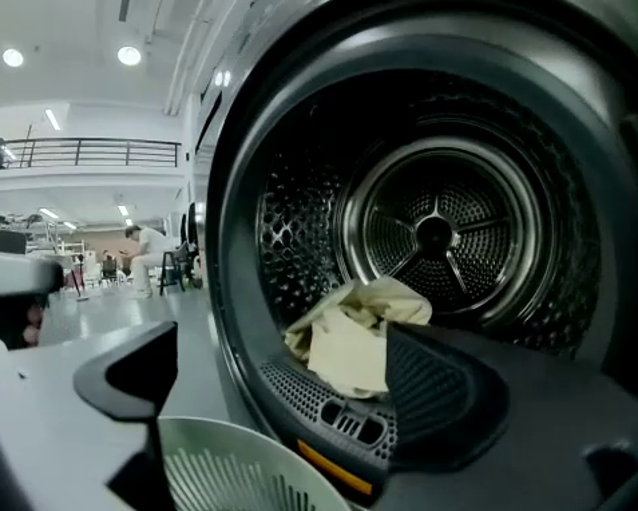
From the lens, pixel (181, 252) is about 2.69 meters away.
Measured from the camera, pixel (270, 328) is 0.34 meters away.
distance from pixel (175, 302) to pixel (282, 66) is roughly 2.56 meters
The depth of pixel (174, 76) is 2.74 meters.
Going straight from pixel (99, 224) to pixel (174, 76) covers 4.35 meters.
Relative to the camera, pixel (92, 167) sits at a depth of 2.39 meters.
Between pixel (99, 224) and pixel (175, 302), the lens is nearest to pixel (175, 302).
